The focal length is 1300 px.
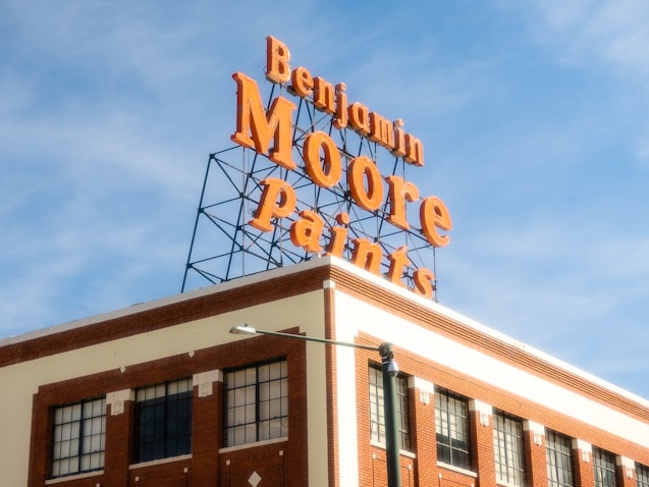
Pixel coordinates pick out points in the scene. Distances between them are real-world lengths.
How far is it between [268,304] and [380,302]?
3306mm

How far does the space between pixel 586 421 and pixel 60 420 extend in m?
18.1

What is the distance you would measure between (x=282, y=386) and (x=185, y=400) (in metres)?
3.41

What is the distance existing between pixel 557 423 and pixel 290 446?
1257 cm

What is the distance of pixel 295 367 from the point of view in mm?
35412

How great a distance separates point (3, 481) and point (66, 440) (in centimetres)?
242

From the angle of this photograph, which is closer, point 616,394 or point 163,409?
point 163,409

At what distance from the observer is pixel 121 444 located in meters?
38.0

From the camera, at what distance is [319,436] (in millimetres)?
34305

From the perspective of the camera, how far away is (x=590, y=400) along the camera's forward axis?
4619 cm

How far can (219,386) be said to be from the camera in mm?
36793

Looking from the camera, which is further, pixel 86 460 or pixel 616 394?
pixel 616 394

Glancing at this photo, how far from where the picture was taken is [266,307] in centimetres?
3680

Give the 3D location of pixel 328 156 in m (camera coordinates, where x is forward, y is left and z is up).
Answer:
(45.78, -0.14, 3.07)

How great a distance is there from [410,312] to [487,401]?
4347 millimetres

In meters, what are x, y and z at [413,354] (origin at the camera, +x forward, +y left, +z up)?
(38.21, -2.59, -3.23)

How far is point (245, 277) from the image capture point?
1470 inches

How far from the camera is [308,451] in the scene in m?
34.3

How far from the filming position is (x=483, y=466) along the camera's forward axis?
39474 millimetres

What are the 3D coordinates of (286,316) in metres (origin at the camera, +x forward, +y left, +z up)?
(36.34, 1.05, -2.03)
